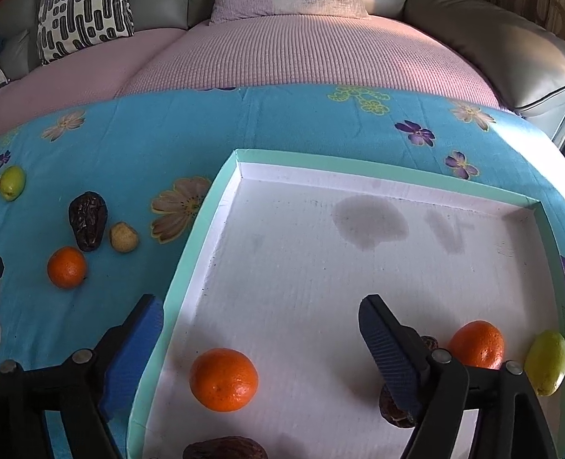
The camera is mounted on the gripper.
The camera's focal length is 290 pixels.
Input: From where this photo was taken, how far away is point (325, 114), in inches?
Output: About 11.8 inches
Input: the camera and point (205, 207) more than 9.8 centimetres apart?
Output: Yes
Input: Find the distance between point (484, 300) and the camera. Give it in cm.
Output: About 17.1 centimetres
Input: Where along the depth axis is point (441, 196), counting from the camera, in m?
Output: About 0.214 metres
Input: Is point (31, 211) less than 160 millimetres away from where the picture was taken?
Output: No
